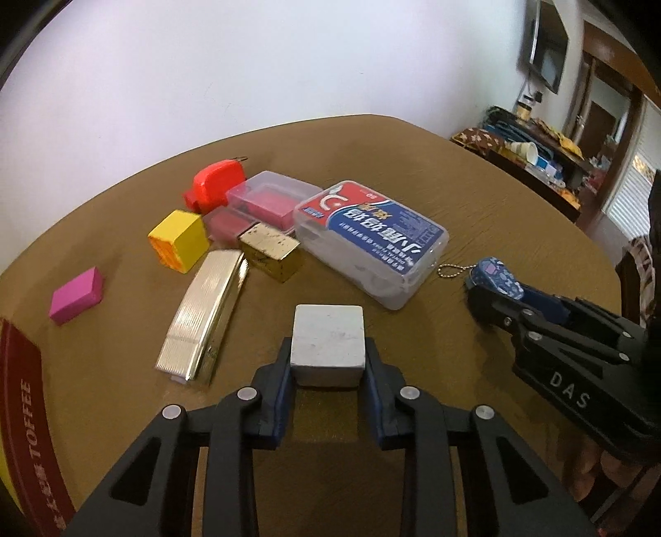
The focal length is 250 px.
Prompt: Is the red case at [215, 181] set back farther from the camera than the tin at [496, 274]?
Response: yes

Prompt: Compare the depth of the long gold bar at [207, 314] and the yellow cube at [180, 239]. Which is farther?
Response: the yellow cube

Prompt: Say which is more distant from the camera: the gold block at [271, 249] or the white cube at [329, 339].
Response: the gold block

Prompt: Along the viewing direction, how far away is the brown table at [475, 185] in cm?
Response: 26.5 centimetres

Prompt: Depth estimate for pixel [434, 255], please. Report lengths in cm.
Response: 13.4 centimetres

